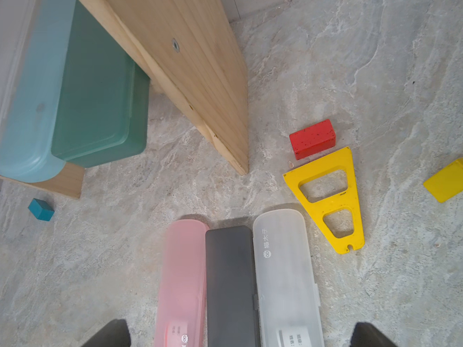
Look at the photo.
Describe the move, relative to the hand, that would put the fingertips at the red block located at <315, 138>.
right: 10.5 cm, up: 0.9 cm and forward: 26.8 cm
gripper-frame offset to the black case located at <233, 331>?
left: 0.8 cm, down: 20.1 cm and forward: 14.4 cm
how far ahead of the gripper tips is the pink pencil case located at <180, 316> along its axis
~18.0 cm
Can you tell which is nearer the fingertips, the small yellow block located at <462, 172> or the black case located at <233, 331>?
the black case
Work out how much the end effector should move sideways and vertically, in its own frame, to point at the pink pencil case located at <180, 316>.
left: 9.0 cm and down: 22.0 cm
